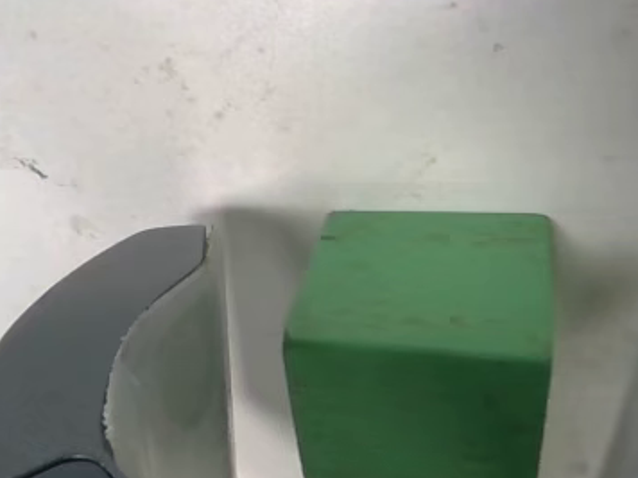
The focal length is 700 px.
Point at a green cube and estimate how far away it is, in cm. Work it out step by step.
Location: (422, 324)
Endpoints: (285, 359), (548, 368)
Size in the image = √((548 - 285)² + (368 - 359)²) = 263 px
Actual size ≈ 3.8 cm
Distance from the camera = focal length × actual size / size in the image = 700 × 3.8 / 263 = 10.1 cm
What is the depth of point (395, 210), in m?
0.14
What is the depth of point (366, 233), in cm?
12.7
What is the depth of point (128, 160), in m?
0.15
